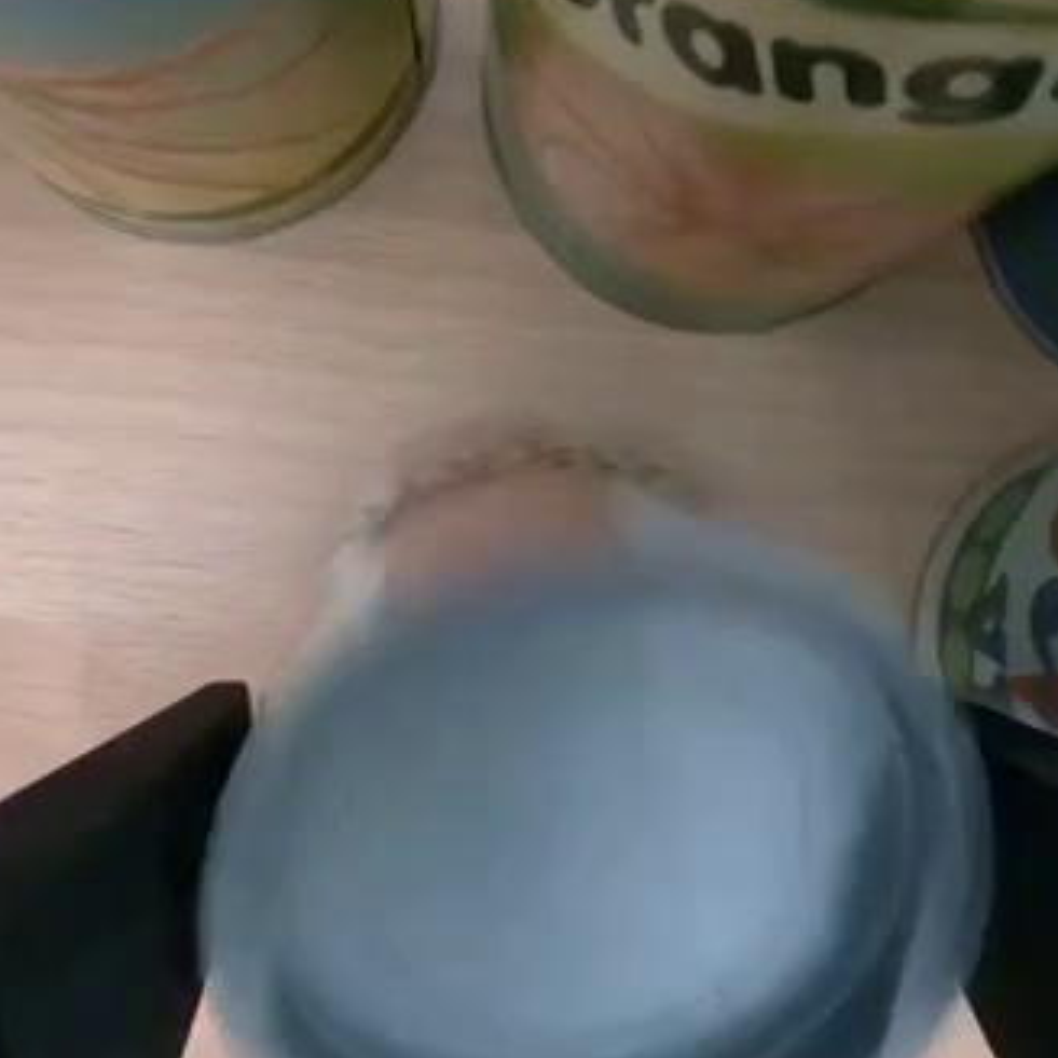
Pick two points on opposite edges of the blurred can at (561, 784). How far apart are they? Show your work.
Actual size ≈ 6.3 cm
Edges: (228, 784), (985, 784)
Size in pixels = 985 - 228 = 757 px
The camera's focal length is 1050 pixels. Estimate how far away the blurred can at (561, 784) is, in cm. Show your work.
Distance = focal length × actual size / size in pixels = 1050 × 6.3 / 757 = 8.7 cm
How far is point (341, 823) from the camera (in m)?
0.09
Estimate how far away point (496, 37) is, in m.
0.12
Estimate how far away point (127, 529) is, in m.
0.15
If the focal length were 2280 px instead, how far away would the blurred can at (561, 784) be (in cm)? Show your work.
Distance = focal length × actual size / size in pixels = 2280 × 6.3 / 757 = 19.0 cm
